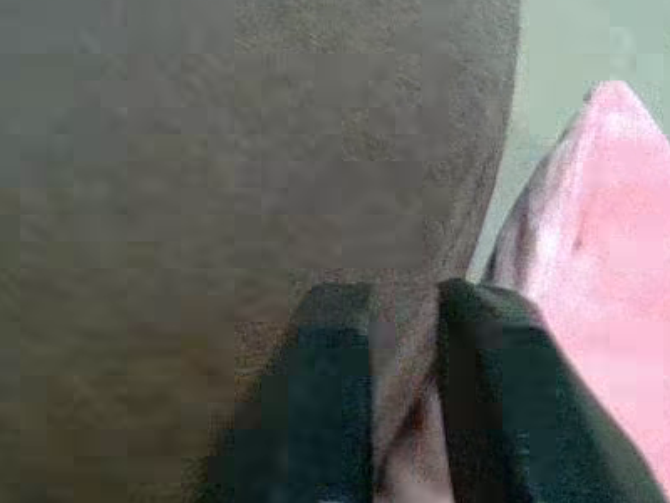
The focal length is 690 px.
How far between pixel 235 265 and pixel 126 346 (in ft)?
0.080

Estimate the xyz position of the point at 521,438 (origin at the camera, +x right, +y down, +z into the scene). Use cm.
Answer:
(1.7, 1.7, 6.4)

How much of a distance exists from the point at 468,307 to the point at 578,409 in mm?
27

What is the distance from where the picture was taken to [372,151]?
0.500 ft

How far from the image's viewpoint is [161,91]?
0.137 meters

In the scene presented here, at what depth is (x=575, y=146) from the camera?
212 mm

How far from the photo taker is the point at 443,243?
0.165 meters

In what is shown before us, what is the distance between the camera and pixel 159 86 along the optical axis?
0.137 m

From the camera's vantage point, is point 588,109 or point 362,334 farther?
point 588,109

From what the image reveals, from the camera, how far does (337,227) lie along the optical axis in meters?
0.143

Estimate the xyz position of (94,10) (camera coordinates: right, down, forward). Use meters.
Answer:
(-0.050, -0.050, 0.142)

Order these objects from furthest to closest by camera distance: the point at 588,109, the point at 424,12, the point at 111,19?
the point at 588,109, the point at 424,12, the point at 111,19

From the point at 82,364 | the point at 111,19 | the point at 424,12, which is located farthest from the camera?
the point at 424,12

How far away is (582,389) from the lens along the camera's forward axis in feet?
0.231

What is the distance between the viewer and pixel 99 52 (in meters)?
0.138

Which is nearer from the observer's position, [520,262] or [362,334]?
[362,334]

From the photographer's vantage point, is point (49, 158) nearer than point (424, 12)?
Yes

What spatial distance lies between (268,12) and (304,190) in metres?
0.043

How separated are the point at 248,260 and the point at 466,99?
0.077 metres

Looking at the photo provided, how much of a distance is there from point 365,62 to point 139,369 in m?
0.085

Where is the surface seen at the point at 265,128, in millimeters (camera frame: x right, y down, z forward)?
(-14, -25, 141)

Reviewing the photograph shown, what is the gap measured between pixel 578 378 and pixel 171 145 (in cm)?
9.0

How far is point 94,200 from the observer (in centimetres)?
12.5
